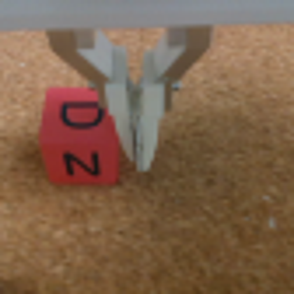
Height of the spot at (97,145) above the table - 2.4 centimetres
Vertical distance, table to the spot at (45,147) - 2.0 centimetres
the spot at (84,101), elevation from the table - 3.0 centimetres
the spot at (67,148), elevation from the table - 2.0 centimetres
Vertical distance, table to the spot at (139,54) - 0.0 centimetres
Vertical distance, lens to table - 16.5 centimetres
